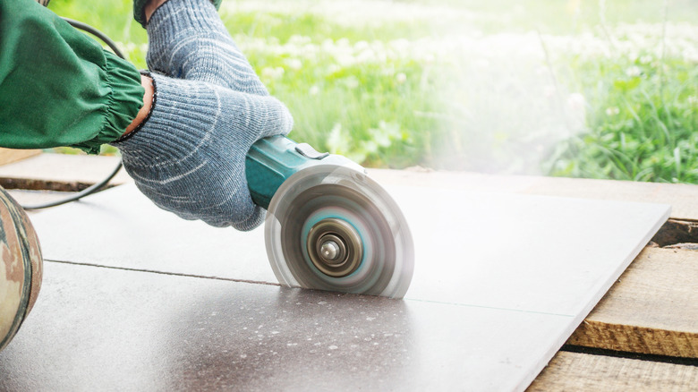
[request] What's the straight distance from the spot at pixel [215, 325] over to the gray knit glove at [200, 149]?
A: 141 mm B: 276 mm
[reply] A
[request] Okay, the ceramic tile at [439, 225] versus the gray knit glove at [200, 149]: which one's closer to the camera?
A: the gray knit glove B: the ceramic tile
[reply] A
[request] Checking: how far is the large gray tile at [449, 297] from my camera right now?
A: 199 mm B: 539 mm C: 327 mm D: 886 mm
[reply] D
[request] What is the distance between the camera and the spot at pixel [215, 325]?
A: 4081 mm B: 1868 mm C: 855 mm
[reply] C
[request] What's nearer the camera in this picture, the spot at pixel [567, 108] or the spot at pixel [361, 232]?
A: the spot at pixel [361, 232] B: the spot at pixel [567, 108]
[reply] A
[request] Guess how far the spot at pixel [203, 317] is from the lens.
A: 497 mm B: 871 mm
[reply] B
